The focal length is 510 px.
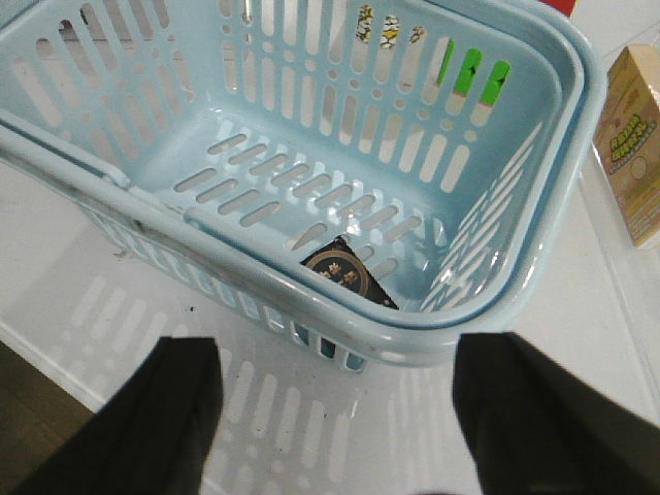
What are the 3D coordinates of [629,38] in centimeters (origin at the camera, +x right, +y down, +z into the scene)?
(33.8, -22.0, 57.2)

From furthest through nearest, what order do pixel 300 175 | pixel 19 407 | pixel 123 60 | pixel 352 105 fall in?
pixel 19 407 > pixel 300 175 > pixel 352 105 > pixel 123 60

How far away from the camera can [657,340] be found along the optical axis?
398mm

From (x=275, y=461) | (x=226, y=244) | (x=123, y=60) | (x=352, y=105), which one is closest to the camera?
(x=226, y=244)

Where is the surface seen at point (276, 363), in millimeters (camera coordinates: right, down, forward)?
(-36, 93, 371)

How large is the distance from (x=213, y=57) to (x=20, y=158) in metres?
0.24

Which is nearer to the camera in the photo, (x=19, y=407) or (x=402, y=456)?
(x=402, y=456)

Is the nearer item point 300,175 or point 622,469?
point 622,469

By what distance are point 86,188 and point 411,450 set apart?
26.6cm

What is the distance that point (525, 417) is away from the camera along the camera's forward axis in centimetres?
8.7

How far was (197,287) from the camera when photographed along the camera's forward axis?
373 millimetres

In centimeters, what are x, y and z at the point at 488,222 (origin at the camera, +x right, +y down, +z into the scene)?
(9.3, -0.8, 29.2)

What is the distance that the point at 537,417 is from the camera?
3.40 inches

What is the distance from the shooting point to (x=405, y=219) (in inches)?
16.91

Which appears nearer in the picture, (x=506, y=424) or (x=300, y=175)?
(x=506, y=424)

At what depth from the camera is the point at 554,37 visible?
286 millimetres

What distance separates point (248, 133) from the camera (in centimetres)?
46.3

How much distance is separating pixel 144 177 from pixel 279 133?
0.403 feet

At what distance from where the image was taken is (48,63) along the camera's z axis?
31.7 centimetres

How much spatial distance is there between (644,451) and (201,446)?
0.07 m

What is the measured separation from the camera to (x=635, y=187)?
16.88 inches
